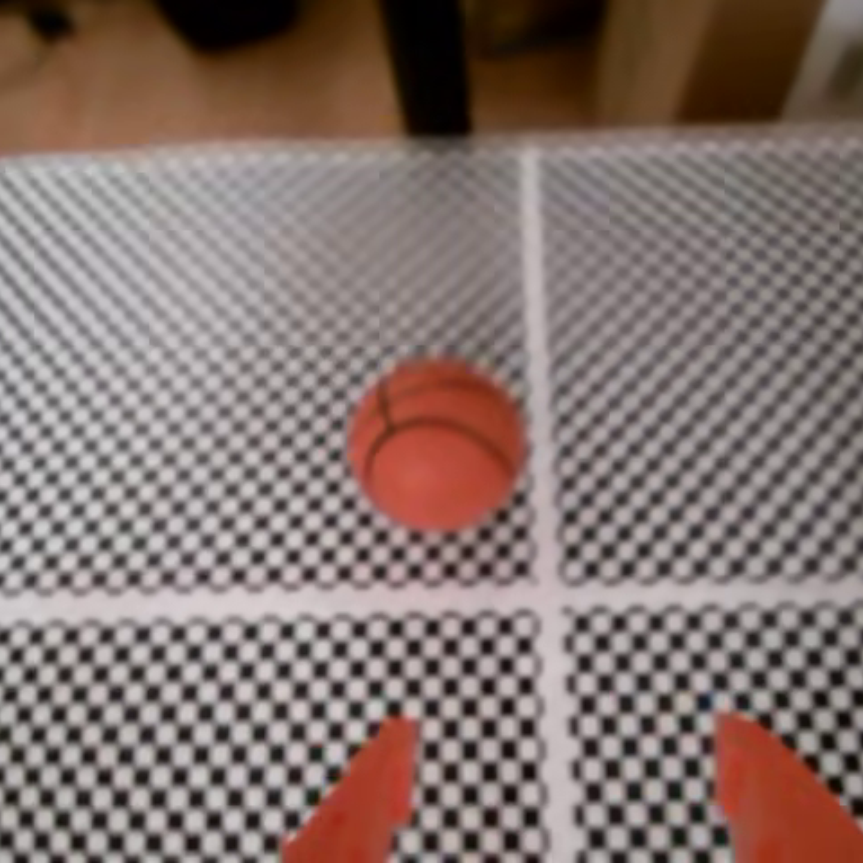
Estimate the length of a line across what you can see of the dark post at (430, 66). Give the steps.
Physical size ~ 3.2 cm
Opposite edges: (392, 70), (466, 64)
Apparent size = sqrt((466 - 392)**2 + (70 - 64)**2) = 74 px
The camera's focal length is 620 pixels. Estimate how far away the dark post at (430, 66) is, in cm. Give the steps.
Depth = focal length * physical size / apparent size = 620 * 3.2 / 74 = 26.8 cm
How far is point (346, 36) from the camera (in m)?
0.90
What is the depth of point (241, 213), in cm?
27.9
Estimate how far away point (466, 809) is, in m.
0.21
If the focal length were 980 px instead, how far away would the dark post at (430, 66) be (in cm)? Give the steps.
Depth = focal length * physical size / apparent size = 980 * 3.2 / 74 = 42.4 cm
